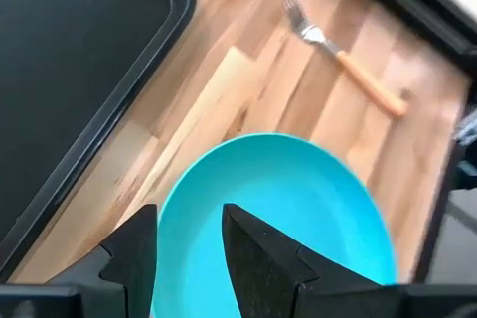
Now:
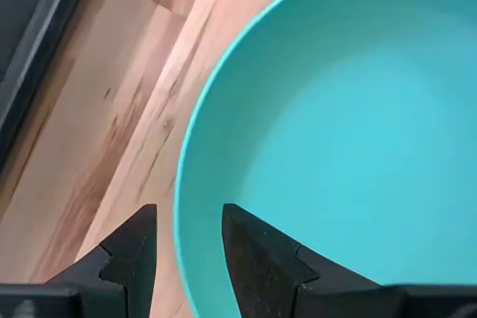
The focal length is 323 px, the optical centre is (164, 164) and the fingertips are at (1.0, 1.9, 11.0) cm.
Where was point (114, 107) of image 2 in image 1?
[118, 190]
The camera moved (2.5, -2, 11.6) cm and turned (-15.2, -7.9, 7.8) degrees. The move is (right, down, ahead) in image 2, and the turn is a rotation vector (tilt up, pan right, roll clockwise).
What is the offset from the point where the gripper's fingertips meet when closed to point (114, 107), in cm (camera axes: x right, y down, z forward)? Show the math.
Match in image 1: (118, 190)
Lens distortion: small
Corrected for the turn = (118, 190) rotated by (15.2, 7.9, -7.8) degrees = (161, 107)
Parallax in x = 161 - 114 = 47 px
Pixels from centre = 161 - 164 = -3 px
Depth = (focal length * move right - pixels from centre * move ahead) / parallax = (323 * 2.5 - (-3) * 11.6) / 47 = (807.5 - (-34.8)) / 47 = 842.3 / 47 = 17.9 cm
Right of the camera = (x - centre x) * depth / focal length = (114 - 164) * 17.9 / 323 = -2.8 cm
Down from the camera = (y - centre y) * depth / focal length = (107 - 164) * 17.9 / 323 = -3.2 cm
Offset = (right, down, depth) - fingertips = (-2.8, -3.2, 17.9) - (1.0, 1.9, 11.0) = (-3.8, -5.1, 6.9) cm
Would the fingertips close on that exact spot? no
